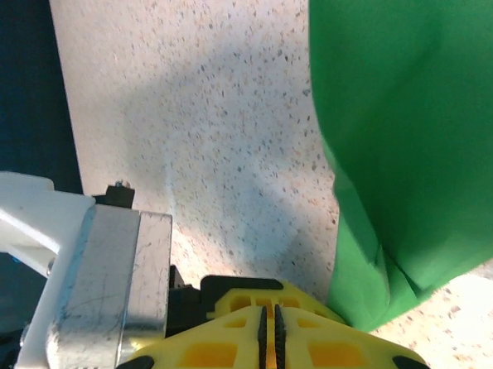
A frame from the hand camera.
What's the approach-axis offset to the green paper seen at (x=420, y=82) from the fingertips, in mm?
approximately 43 mm

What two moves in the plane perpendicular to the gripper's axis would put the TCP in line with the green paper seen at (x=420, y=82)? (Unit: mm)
right 49 mm and up 61 mm

